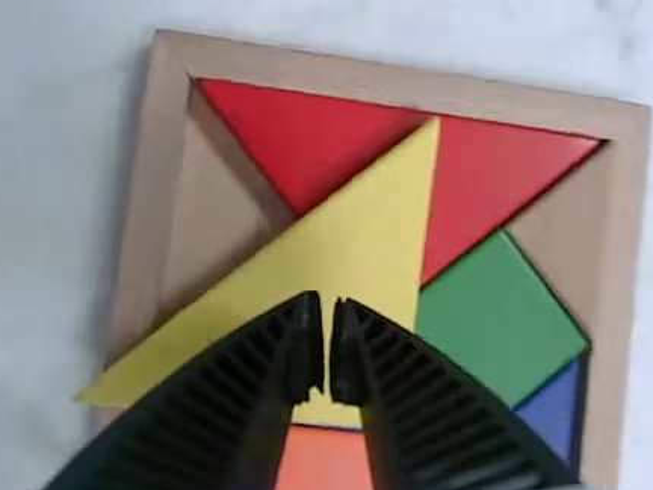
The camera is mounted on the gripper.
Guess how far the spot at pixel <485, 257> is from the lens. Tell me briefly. 15.4 centimetres or so.
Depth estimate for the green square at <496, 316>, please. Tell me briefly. Roughly 15.4 centimetres from the viewpoint.
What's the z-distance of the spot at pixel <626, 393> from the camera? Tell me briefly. Depth: 16.6 centimetres.
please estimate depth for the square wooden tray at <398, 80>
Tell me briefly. Estimated at 15.7 centimetres.
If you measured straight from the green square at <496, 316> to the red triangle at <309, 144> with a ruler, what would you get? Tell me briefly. My estimate is 5.8 centimetres.
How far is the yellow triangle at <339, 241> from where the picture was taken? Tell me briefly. I'd say 15.3 centimetres.
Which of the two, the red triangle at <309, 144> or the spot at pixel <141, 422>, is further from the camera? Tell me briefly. The red triangle at <309, 144> is further.
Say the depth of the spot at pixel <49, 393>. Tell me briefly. The camera is 16.0 centimetres from the spot at pixel <49, 393>.
